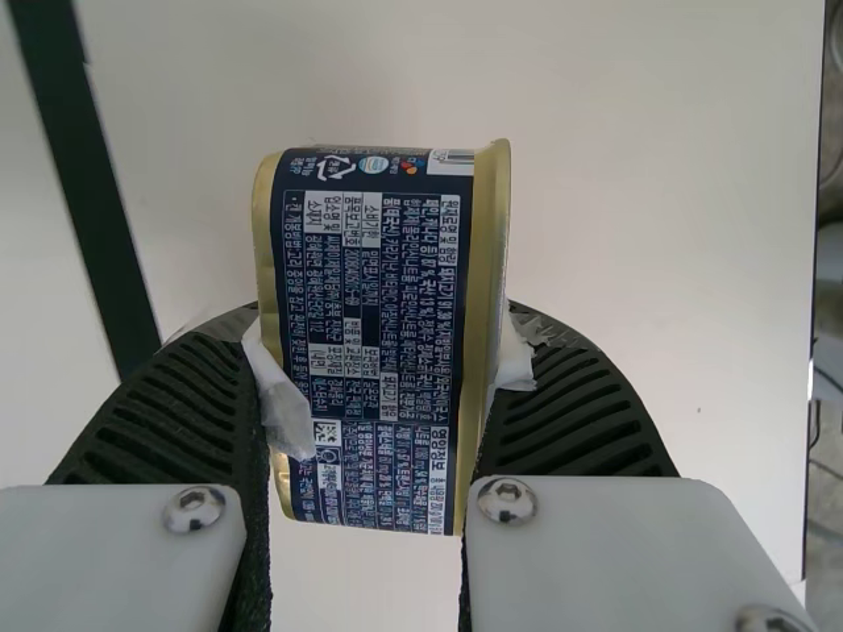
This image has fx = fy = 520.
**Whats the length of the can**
Roughly 7.8 centimetres.

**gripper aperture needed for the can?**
Close to 4.5 centimetres.

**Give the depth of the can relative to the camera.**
Estimated at 9.7 centimetres.

